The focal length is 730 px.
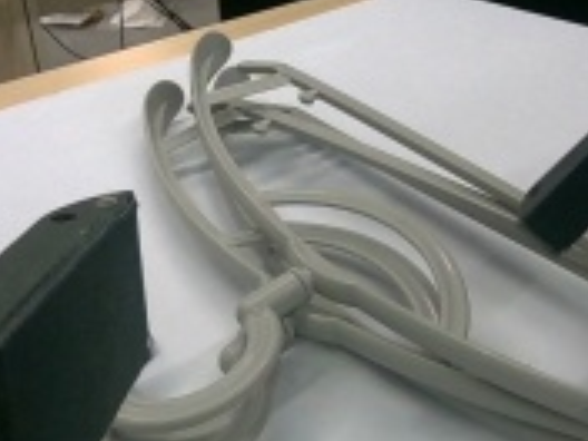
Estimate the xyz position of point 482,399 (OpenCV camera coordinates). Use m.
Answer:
(0.066, 0.062, 0.250)

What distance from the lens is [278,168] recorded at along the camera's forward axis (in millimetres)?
406

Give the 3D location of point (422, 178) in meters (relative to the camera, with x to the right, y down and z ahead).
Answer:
(0.066, -0.022, 0.365)

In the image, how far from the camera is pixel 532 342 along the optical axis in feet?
0.938

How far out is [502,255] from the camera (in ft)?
1.093

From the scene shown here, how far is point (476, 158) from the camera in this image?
1.346 feet

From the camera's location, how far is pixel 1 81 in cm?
183.4

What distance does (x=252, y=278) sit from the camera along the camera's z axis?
0.310m

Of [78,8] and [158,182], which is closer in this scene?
[158,182]

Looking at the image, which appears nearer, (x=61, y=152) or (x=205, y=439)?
(x=205, y=439)

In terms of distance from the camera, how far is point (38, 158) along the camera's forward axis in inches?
16.62

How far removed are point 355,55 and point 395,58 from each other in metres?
0.031

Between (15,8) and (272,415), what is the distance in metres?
1.555

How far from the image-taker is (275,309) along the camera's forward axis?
0.260 metres

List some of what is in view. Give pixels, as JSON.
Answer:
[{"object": "hangers", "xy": [322, 282]}]

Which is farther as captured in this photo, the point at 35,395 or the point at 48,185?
the point at 48,185

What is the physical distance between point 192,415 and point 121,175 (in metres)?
0.202

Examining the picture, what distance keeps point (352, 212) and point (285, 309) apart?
11.0cm
